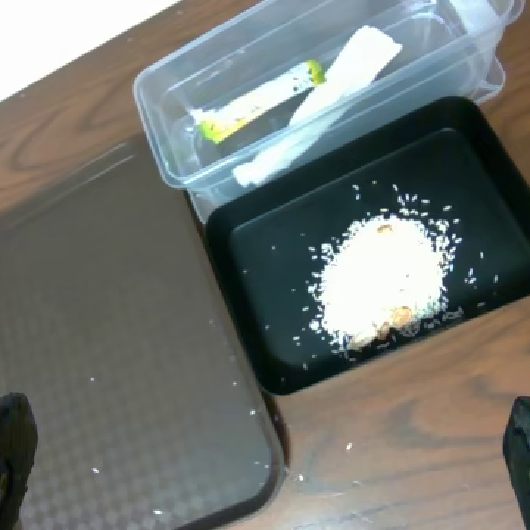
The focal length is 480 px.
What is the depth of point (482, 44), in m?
0.385
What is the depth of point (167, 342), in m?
0.482
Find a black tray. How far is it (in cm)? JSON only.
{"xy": [436, 153], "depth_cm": 45.1}
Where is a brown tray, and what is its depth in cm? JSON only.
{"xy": [102, 336], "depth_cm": 50.5}
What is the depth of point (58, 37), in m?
0.582
